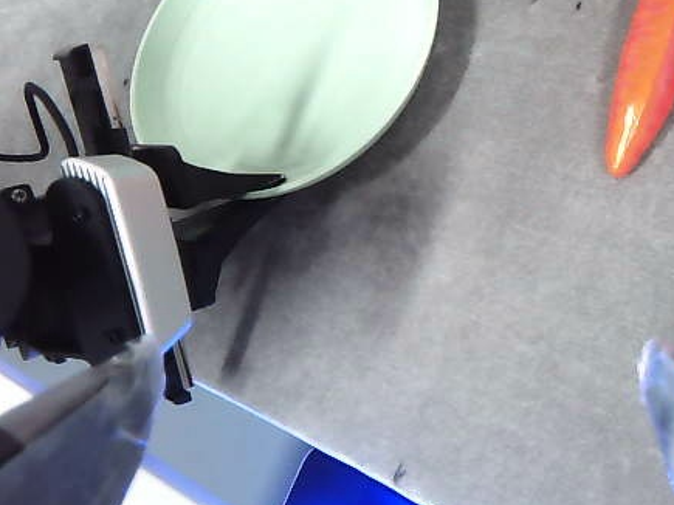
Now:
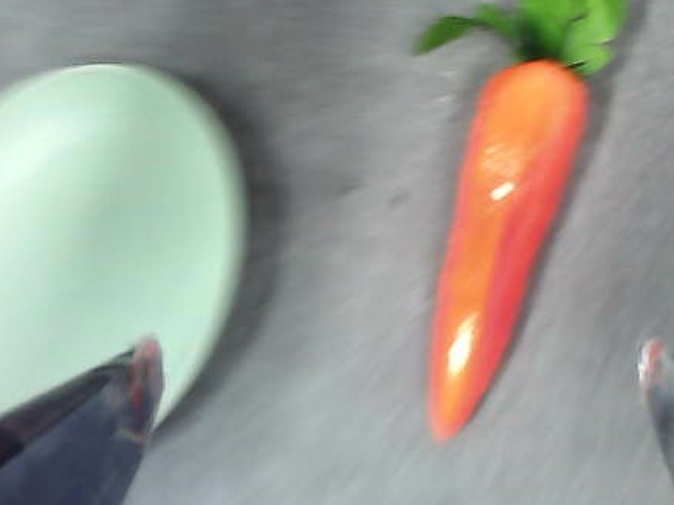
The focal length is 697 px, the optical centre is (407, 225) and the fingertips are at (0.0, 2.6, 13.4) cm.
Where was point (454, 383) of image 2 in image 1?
[630, 130]
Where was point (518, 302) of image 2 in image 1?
out of view
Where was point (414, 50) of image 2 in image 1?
out of view
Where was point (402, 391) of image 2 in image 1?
[578, 149]
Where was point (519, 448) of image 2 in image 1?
out of view
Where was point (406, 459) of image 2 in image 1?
[582, 196]
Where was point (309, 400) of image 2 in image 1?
[499, 157]
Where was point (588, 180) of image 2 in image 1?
out of view
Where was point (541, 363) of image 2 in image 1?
out of view
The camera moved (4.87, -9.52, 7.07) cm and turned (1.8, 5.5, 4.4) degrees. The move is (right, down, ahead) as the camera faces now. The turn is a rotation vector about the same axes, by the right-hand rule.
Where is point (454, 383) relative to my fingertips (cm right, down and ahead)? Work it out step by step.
Match in image 1: (630, 130)
Lens distortion: small
Corrected for the turn = (630, 130) rotated by (-1.8, -5.5, -4.4) degrees = (551, 140)
Shift in y = 140 - 383 = -243 px
Pixels from centre = 140 - 225 = -85 px
Depth = (focal length * move down - pixels from centre * move ahead) / shift = (697 * (-9.52) - (-85) * 7.07) / (-243) = (-6635.44 - (-600.95)) / (-243) = -6034.49 / (-243) = 24.8 cm
Right of the camera = (x - centre x) * depth / focal length = (454 - 407) * 24.8 / 697 = 1.7 cm
Down from the camera = (y - centre y) * depth / focal length = (383 - 225) * 24.8 / 697 = 5.6 cm
Offset = (right, down, depth) - fingertips = (1.7, 5.6, 24.8) - (0.0, 2.6, 13.4) = (1.7, 3.0, 11.4) cm
Between the fingers? no
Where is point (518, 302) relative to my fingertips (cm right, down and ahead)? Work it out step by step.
Match in image 1: out of view, so can't triangulate
Depth ~ 25.8 cm
Right of the camera = (x - centre x) * depth / focal length = (518 - 407) * 25.8 / 697 = 4.1 cm
Down from the camera = (y - centre y) * depth / focal length = (302 - 225) * 25.8 / 697 = 2.9 cm
Offset = (right, down, depth) - fingertips = (4.1, 2.9, 25.8) - (0.0, 2.6, 13.4) = (4.1, 0.3, 12.4) cm
Between the fingers? no
